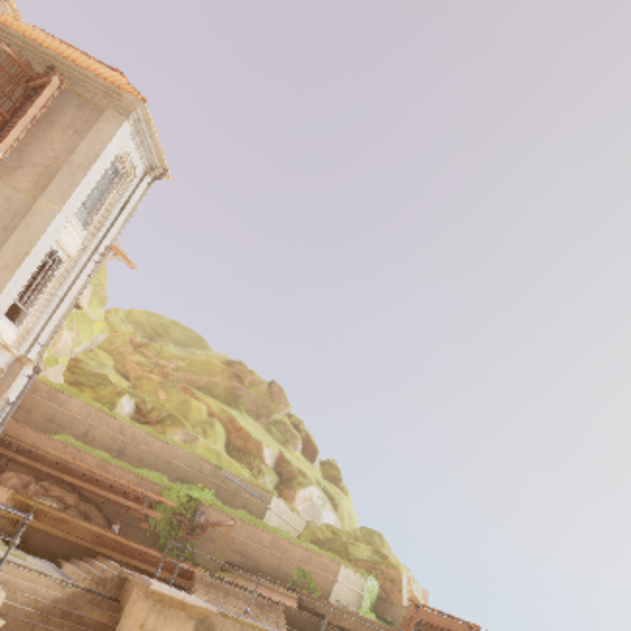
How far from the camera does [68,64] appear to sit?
64.7 feet

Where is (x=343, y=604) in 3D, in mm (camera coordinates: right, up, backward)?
(1036, -10203, -22313)

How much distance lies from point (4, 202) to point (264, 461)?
61.5ft

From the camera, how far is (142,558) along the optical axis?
61.0 feet

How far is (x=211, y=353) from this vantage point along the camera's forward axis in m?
40.1

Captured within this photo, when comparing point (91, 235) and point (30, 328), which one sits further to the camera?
point (91, 235)

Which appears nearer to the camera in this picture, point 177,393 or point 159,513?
point 159,513

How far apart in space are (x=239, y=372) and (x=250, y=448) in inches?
256

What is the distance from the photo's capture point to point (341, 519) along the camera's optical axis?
34716 mm

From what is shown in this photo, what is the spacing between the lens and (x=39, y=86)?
1951 cm

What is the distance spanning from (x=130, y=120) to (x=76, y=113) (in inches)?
64.1

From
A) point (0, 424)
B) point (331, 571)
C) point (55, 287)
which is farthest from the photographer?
point (331, 571)

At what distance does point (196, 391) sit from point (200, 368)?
3.28 meters

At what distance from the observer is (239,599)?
61.9ft

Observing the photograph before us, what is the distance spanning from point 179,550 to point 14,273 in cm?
1044

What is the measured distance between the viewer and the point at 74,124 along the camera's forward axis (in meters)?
19.8

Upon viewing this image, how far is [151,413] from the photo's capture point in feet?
90.9

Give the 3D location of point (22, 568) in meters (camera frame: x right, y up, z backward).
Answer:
(-6.34, -5.46, -14.07)

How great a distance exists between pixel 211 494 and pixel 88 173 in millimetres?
12418

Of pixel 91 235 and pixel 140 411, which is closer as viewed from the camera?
pixel 91 235

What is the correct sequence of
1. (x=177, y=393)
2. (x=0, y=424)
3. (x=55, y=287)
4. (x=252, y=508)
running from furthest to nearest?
(x=177, y=393), (x=252, y=508), (x=55, y=287), (x=0, y=424)

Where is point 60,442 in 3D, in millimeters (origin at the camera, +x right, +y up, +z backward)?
(-8381, -4156, -21212)

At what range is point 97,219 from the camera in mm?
21220
